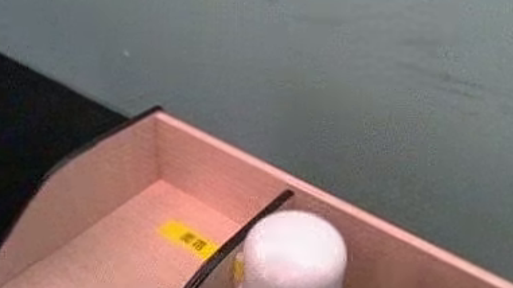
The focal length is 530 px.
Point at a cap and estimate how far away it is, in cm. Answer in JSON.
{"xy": [294, 248], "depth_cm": 17.5}
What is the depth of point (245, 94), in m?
0.46
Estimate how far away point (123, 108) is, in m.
0.58
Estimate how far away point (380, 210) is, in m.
0.43
